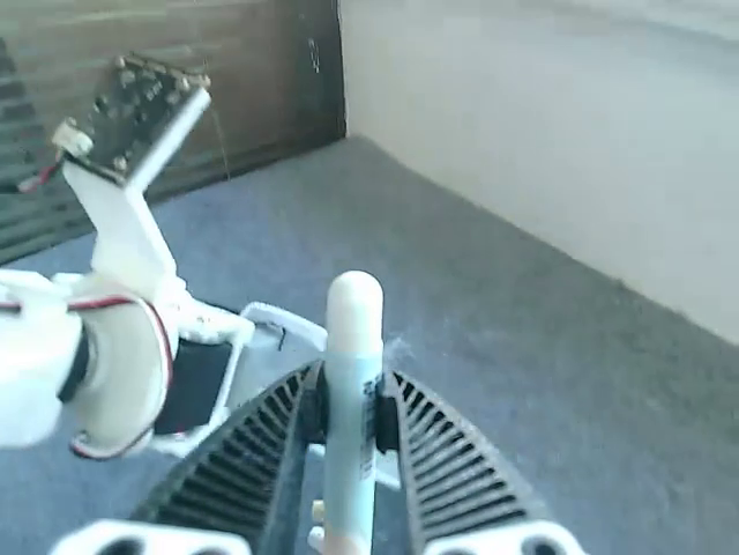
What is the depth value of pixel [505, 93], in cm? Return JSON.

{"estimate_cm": 55}

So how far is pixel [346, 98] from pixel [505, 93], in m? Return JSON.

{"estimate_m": 0.29}

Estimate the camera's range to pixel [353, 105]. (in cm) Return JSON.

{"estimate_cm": 76}

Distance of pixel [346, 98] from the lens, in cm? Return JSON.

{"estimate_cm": 77}

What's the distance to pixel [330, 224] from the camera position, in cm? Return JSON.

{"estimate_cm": 62}

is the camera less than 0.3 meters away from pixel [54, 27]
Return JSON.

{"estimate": false}

